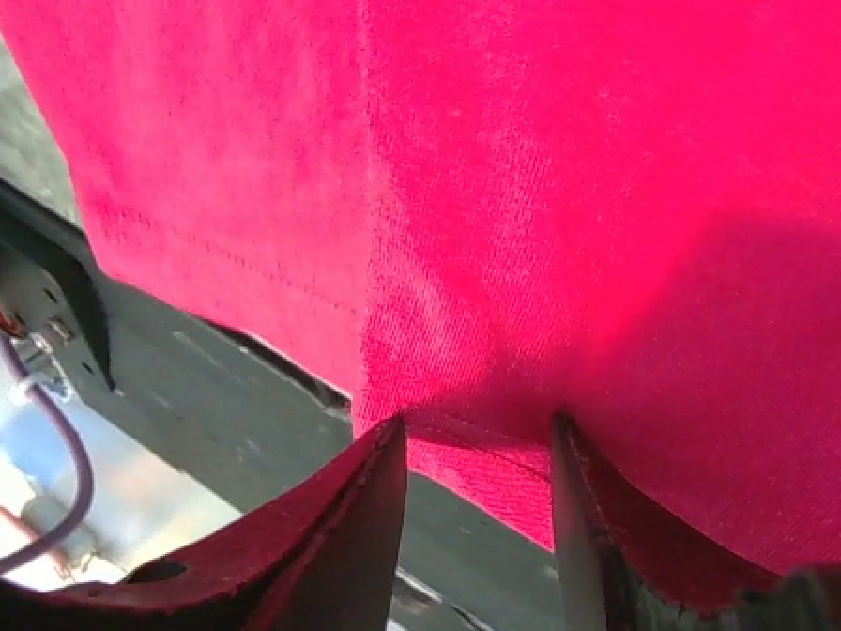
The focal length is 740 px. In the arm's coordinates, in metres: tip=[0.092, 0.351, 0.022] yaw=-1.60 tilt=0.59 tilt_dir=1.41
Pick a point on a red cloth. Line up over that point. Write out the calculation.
Red cloth: at (716, 179)
Going straight down, the gripper lands at: (477, 437)
Offset right in the picture ≈ 0.032 m
Offset up in the picture ≈ 0.065 m
Picture right, in the arm's axes = (cos(yaw), sin(yaw)) = (cos(-1.60), sin(-1.60)) = (-0.029, -1.000)
Picture up, in the arm's axes = (-sin(yaw), cos(yaw)) = (1.000, -0.029)
Move = offset right × picture right + offset up × picture up = 0.032 × (-0.029, -1.000) + 0.065 × (1.000, -0.029) = (0.064, -0.034) m
New position = tip + move = (0.092, 0.351) + (0.064, -0.034) = (0.156, 0.317) m
Distance to move = √(0.064² + (-0.034)²) = 0.072 m
Lined up to begin with (within 0.02 m)? 0.072 ≥ 0.02, so no
